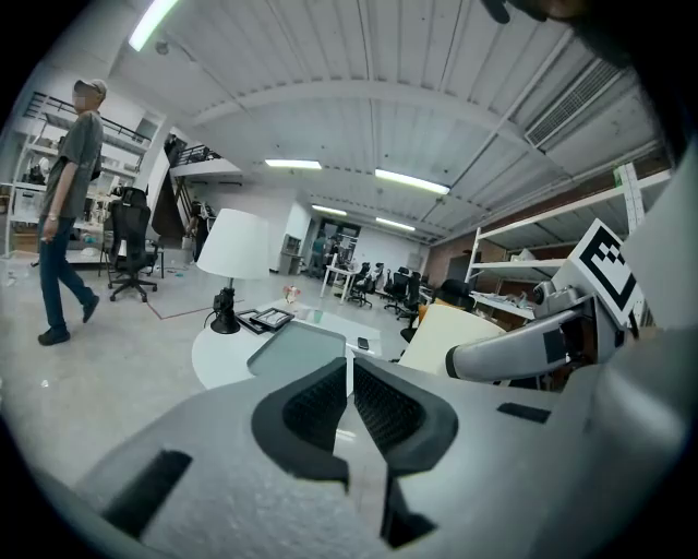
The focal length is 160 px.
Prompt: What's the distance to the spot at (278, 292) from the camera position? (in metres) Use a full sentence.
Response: From the lens, the spot at (278, 292) is about 3.139 m away.

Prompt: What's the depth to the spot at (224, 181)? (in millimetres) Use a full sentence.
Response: Seen from the camera, the spot at (224, 181) lies at a depth of 4237 mm.

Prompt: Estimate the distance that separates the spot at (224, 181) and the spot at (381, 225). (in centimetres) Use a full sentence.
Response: The spot at (224, 181) and the spot at (381, 225) are 543.0 cm apart.

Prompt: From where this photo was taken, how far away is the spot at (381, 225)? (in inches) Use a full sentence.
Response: The range from the camera to the spot at (381, 225) is 195.1 in.

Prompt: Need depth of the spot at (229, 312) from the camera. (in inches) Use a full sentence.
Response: The depth of the spot at (229, 312) is 17.3 in.

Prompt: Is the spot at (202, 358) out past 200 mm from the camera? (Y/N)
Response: Y

